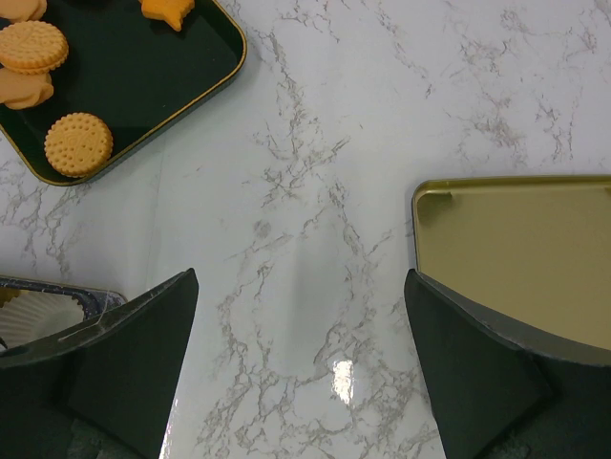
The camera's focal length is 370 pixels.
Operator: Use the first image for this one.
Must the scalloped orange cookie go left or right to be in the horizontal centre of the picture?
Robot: Right.
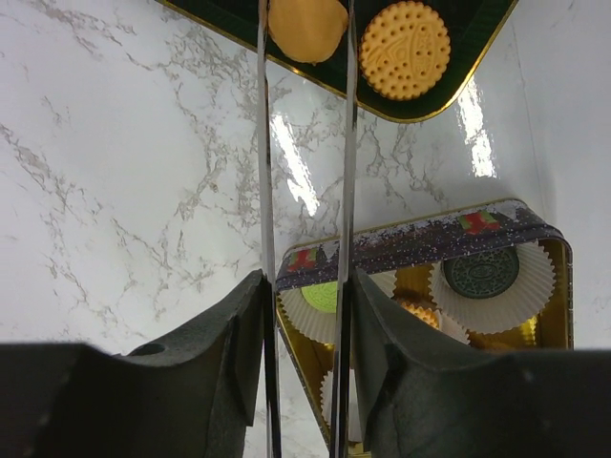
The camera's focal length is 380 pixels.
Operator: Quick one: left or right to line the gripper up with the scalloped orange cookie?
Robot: Right.
